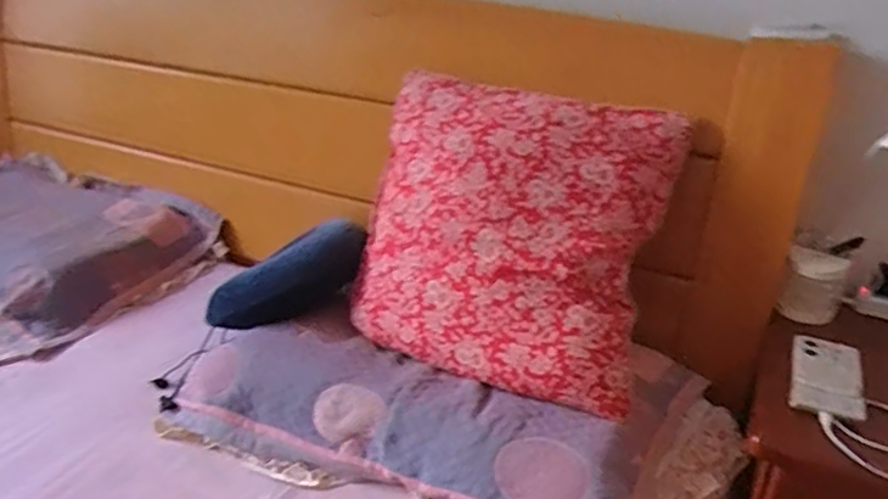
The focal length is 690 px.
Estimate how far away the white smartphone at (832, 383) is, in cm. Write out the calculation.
Opposite edges: (794, 336), (865, 420)
Actual size across the line of sight ≈ 13.7 cm
Apparent size = √((865 − 794)² + (420 − 336)²) = 110 px
Distance from the camera = focal length × actual size ÷ apparent size = 690 × 13.7 ÷ 110 = 85.9 cm
